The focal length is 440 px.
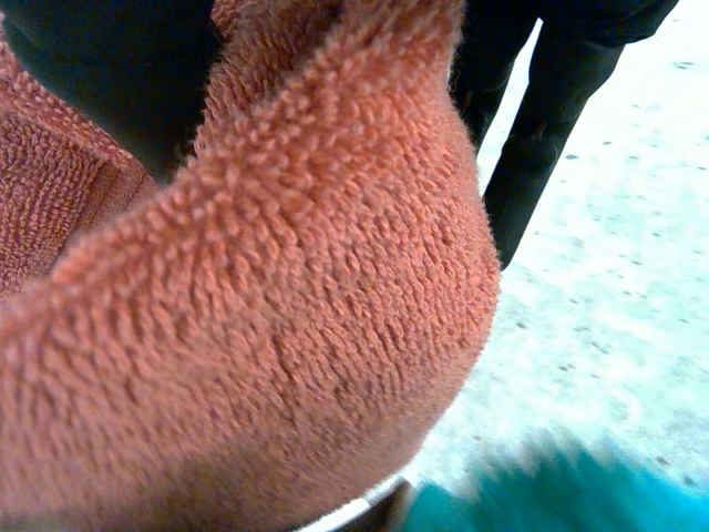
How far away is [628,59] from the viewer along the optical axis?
0.50m

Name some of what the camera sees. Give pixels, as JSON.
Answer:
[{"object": "orange towel", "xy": [266, 310]}]
